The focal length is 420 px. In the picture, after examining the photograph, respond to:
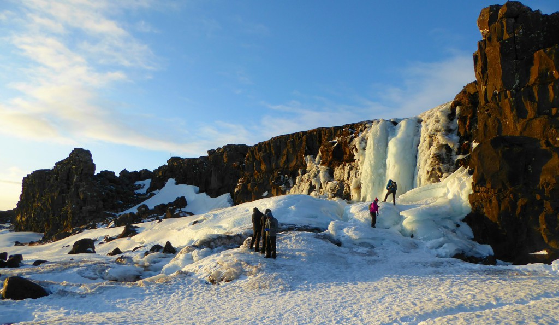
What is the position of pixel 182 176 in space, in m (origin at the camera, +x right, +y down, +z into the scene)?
(-15.36, 2.29, 66.56)

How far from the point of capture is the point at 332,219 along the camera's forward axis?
2312cm

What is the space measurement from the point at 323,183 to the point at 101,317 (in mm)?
30770

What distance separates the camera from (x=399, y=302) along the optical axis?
9.80 meters

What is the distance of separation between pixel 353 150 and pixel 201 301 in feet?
89.8

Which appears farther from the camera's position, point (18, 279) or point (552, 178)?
point (552, 178)

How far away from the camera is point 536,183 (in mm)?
18469

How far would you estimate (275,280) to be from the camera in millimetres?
12406

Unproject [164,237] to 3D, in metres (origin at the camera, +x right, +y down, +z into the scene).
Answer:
(-8.09, 5.24, 29.55)

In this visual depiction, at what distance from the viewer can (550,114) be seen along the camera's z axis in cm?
1875

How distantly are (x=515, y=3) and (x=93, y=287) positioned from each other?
74.0ft

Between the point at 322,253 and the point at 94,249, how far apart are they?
20.4 meters

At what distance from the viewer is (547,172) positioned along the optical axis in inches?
709

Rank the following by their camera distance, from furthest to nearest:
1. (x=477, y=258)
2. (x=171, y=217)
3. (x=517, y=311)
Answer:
(x=171, y=217) → (x=477, y=258) → (x=517, y=311)

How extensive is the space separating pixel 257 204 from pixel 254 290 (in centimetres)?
1626

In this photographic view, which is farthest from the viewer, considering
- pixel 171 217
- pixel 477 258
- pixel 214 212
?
pixel 171 217

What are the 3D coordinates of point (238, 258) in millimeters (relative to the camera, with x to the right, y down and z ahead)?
(-1424, 3310, 14508)

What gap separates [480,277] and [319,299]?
17.3 ft

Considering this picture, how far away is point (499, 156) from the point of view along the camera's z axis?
63.6 feet

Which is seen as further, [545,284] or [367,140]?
[367,140]

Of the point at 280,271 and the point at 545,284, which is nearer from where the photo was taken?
the point at 545,284

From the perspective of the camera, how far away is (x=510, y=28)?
2088cm

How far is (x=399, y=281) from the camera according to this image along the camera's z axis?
40.4 feet
